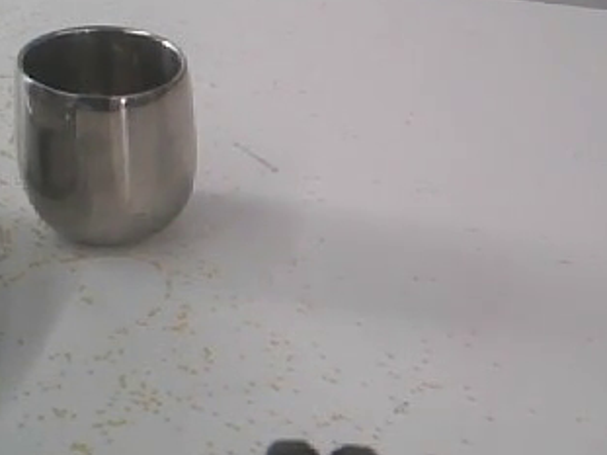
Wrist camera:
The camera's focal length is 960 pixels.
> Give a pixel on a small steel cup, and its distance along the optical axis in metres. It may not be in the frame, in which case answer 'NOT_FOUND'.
(106, 131), 0.372 m
